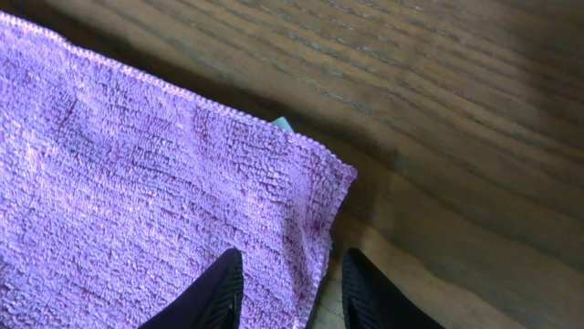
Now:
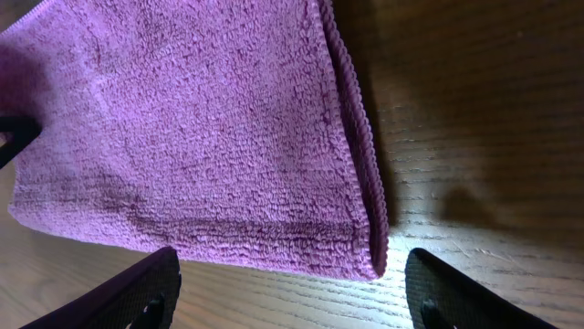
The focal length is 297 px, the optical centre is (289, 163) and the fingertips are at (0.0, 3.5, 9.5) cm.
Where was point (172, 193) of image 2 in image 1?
[51, 304]
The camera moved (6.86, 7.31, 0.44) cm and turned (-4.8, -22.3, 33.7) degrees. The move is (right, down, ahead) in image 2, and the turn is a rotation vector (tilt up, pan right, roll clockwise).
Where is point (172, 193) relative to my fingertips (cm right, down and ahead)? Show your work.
In image 1: (51, 304)
Lens distortion: small
Without the rotation = (51, 304) rotated by (4.8, 22.3, -33.7) degrees = (286, 317)
Disparity in y = 317 − 193 = 124 px
Pixels from centre = 317 − 163 = 154 px
Depth = (focal length × move down − pixels from centre × move ahead) ÷ disparity = (297 × 7.31 − 154 × 0.44) ÷ 124 = (2171.07 − 67.76) ÷ 124 = 2103.31 ÷ 124 = 17.0 cm
Right of the camera = (x − centre x) × depth ÷ focal length = (172 − 289) × 17.0 ÷ 297 = -6.7 cm
Down from the camera = (y − centre y) × depth ÷ focal length = (193 − 163) × 17.0 ÷ 297 = 1.7 cm
Offset = (right, down, depth) − fingertips = (-6.7, 1.7, 17.0) − (0.0, 3.5, 9.5) = (-6.7, -1.8, 7.5) cm
Between the fingers? no
